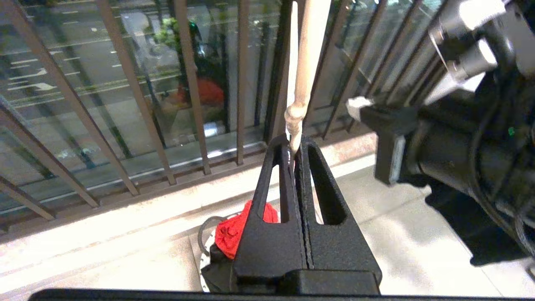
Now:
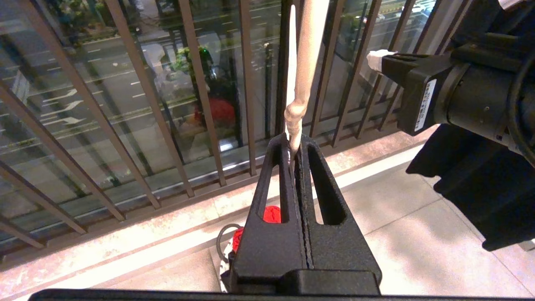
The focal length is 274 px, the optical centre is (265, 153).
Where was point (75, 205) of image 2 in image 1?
[40, 188]
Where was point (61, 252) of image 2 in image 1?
[26, 239]
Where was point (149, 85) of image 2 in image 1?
[128, 55]
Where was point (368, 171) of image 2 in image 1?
[357, 165]
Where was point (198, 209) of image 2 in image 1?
[179, 198]
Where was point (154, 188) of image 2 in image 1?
[131, 173]
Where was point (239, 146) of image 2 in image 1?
[226, 131]
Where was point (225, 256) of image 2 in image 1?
[207, 249]
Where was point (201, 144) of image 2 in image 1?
[185, 128]
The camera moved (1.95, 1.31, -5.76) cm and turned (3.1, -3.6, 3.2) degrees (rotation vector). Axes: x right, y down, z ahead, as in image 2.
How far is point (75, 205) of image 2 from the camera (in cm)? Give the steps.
In image 1: (40, 188)
Lens distortion: small
With the camera's turn undone = (40, 188) rotated by (-3.1, 3.6, -3.2) degrees = (68, 213)
Shift in y = 213 - 205 = 8 px, too small to triangulate
Depth by eye ≈ 91.3 cm
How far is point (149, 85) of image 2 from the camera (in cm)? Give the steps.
In image 1: (128, 55)
Lens distortion: small
With the camera's turn undone = (128, 55) rotated by (-3.1, 3.6, -3.2) degrees = (146, 81)
Shift in y = 81 - 85 = -4 px, too small to triangulate
Depth by eye ≈ 68.6 cm
